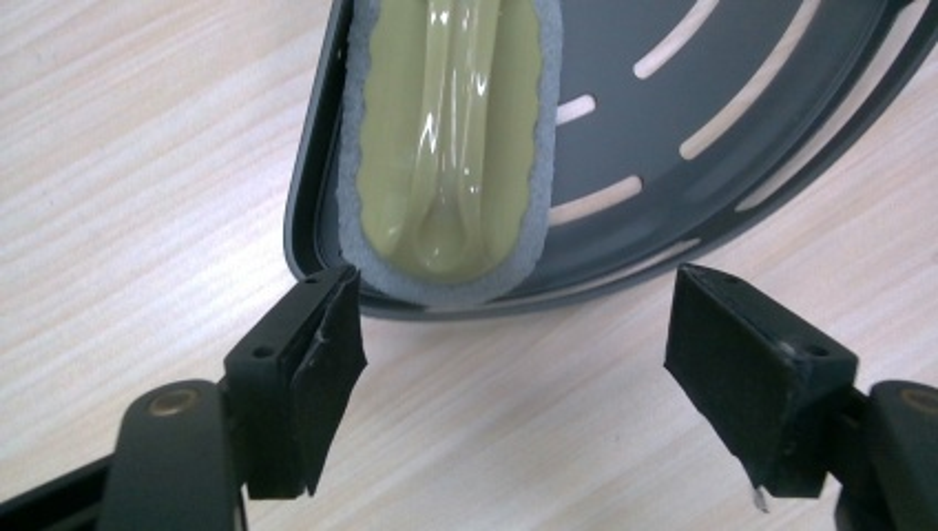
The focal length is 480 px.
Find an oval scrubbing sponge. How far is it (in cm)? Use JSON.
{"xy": [454, 60], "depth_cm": 15.8}
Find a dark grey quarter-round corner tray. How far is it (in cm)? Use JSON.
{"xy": [826, 56], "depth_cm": 21.2}
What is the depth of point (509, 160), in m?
0.170
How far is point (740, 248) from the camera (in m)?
0.215
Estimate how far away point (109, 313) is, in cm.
19.3
